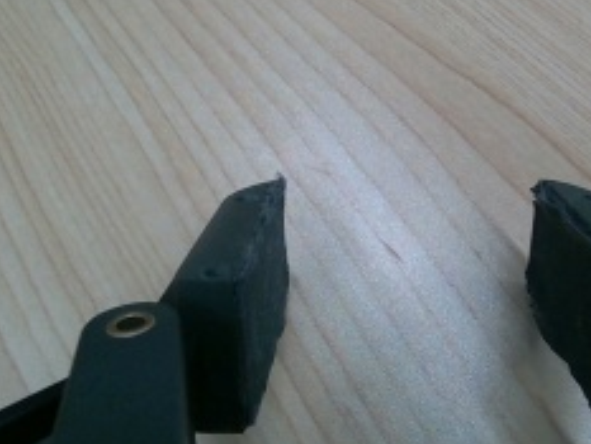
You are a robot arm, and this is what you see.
Which is further into the scene, pixel (211, 31) or pixel (551, 234)?
=> Pixel (211, 31) is deeper.
In three-dimensional space, how far apart are pixel (579, 364) and pixel (452, 351)? No need to be exact.
=> That's roughly 0.03 m.
Which has more distance from the camera: pixel (348, 331) or pixel (135, 24)?
=> I think pixel (135, 24).
camera to pixel (561, 285) longer than camera to pixel (452, 351)? Write 1 for yes and 0 for no.
=> 0
Would pixel (579, 364) be more than 0.09 m from the camera in this shot? Write 1 for yes and 0 for no.
=> 0
Please give distance of pixel (211, 31) from pixel (561, 285). No need to be exact.
=> Estimated: 0.11 m.
